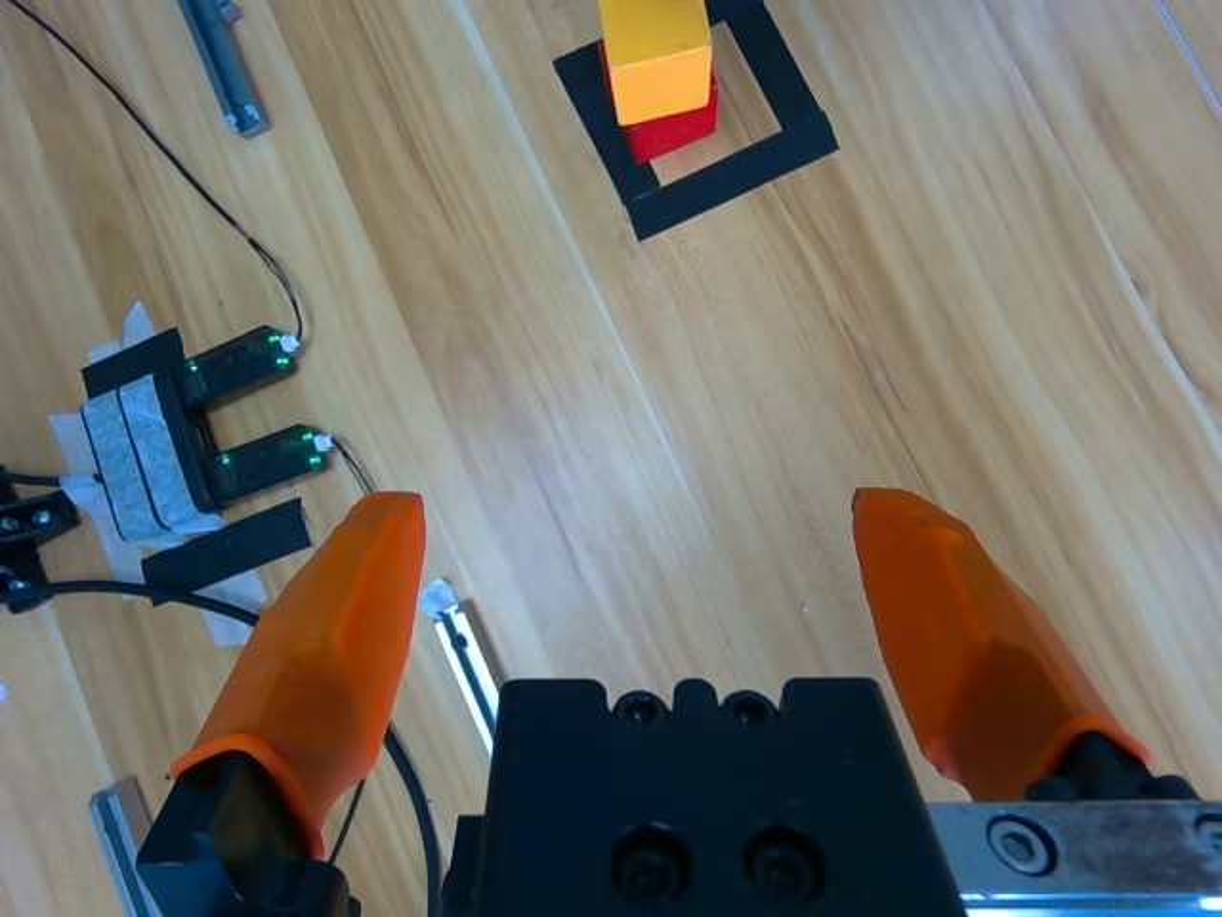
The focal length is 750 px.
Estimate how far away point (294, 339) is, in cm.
35.7
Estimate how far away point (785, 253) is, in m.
0.35
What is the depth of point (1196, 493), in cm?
32.0
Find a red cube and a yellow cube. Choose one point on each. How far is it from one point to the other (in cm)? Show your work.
Red cube: at (655, 138), depth: about 33.7 cm
Yellow cube: at (655, 39), depth: about 27.4 cm
Gap across the image: about 1.0 cm
Depth gap = 33.7 - 27.4 = 6.3 cm
Total distance = sqrt(gap across the image^2 + depth gap^2) = sqrt(1.0^2 + 6.3^2) = 6.4 cm
